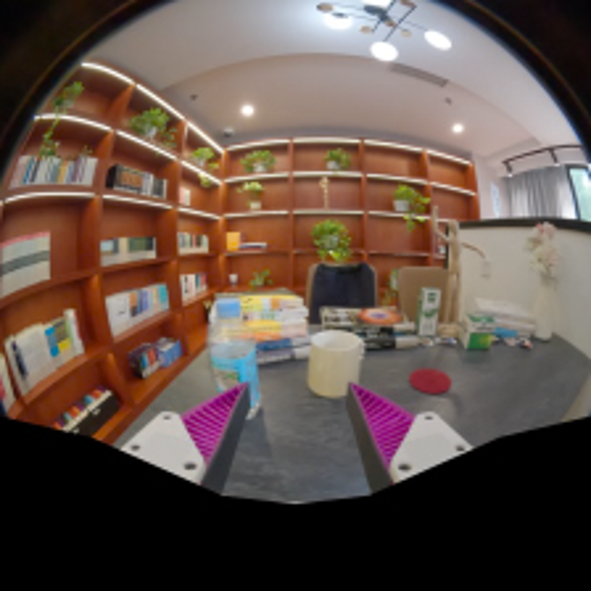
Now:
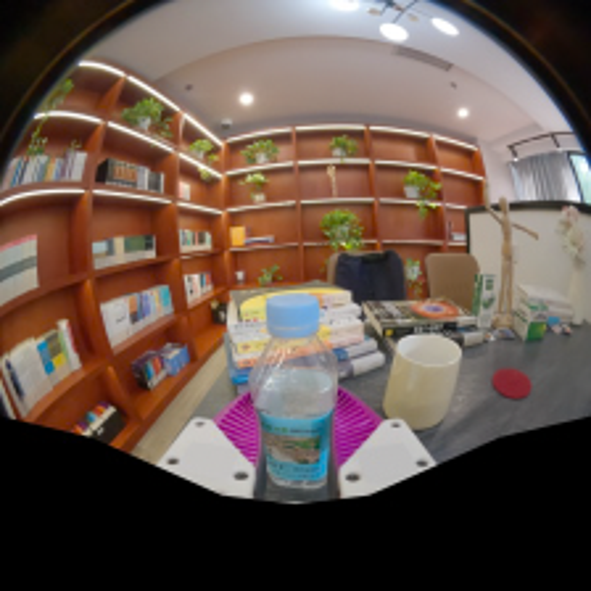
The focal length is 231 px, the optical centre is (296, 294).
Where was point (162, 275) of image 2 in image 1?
[161, 274]
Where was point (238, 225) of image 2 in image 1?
[234, 231]
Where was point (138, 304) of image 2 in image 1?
[138, 300]
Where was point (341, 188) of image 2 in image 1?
[333, 199]
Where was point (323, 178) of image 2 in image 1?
[316, 189]
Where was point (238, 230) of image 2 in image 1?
[234, 236]
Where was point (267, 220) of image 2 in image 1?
[262, 227]
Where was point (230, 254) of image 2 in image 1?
[225, 258]
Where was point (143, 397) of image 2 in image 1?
[137, 384]
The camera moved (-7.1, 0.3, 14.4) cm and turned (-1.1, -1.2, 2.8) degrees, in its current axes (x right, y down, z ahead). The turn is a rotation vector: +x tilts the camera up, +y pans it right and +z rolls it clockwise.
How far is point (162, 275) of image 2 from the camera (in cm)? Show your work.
Same point in image 1: (161, 274)
Lens distortion: too large to triangulate
Estimated depth: about 161.1 cm
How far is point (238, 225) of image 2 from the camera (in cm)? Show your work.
Same point in image 1: (234, 231)
Lens distortion: small
With the camera's turn undone = (234, 231) rotated by (1.1, 1.2, -2.8) degrees = (236, 230)
Disparity in y = 230 - 225 = 5 px, too small to triangulate
Estimated depth: about 249.9 cm
